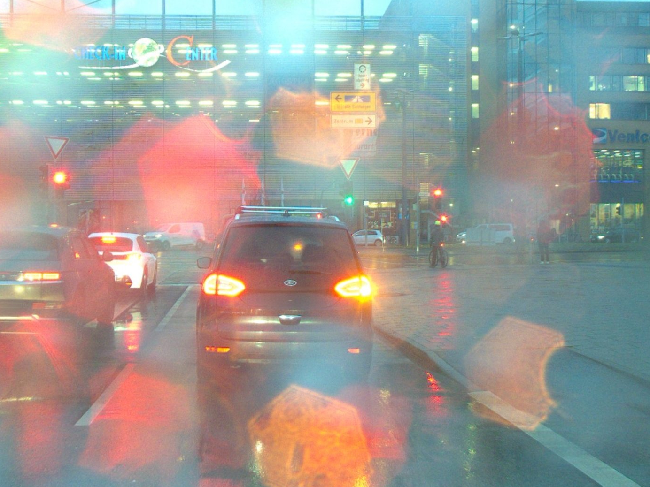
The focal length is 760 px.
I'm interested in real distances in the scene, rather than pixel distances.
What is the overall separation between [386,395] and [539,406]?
140 cm

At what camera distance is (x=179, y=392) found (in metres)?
7.04

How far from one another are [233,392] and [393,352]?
156 centimetres

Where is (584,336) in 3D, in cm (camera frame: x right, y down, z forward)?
(360, 122, 1067)

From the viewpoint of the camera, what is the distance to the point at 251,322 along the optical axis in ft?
23.3

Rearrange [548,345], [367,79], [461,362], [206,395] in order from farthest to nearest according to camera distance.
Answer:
[367,79], [548,345], [461,362], [206,395]

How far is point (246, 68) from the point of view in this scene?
2637 centimetres

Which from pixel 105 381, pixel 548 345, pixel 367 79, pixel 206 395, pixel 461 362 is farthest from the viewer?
pixel 367 79

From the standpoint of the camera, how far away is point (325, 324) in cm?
722

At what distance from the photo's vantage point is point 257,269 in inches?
282

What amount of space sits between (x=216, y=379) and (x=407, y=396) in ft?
5.91

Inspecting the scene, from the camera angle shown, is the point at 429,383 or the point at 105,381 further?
the point at 105,381

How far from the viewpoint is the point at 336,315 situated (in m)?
7.15

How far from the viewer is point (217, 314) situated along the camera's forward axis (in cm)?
705

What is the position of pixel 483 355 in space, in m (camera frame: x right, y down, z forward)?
(1.96, 1.32, 9.46)

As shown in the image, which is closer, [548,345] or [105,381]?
[105,381]

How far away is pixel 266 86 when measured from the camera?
26.5 metres

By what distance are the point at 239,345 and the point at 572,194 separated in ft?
249

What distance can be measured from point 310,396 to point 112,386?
2063 millimetres

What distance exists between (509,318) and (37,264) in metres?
7.43

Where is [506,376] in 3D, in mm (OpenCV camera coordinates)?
(1985, 1378, 8382)

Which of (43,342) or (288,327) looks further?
(43,342)

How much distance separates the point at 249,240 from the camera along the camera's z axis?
7.15m
